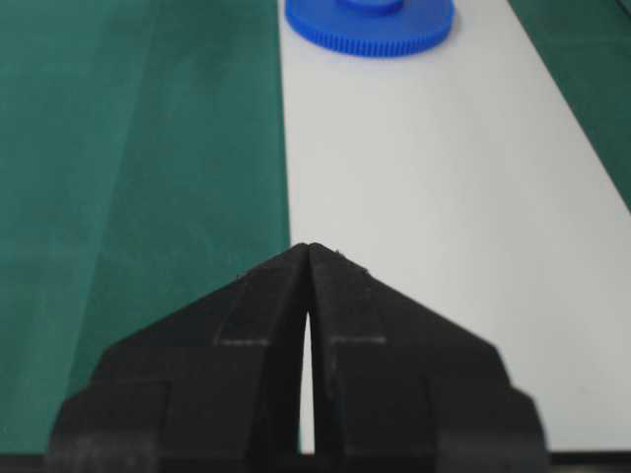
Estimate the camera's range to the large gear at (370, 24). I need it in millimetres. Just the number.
485
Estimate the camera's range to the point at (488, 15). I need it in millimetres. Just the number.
515
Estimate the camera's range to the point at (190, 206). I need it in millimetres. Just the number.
372
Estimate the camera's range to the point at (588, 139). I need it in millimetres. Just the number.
422
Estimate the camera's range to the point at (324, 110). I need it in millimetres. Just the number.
446
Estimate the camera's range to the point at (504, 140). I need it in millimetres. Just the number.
419
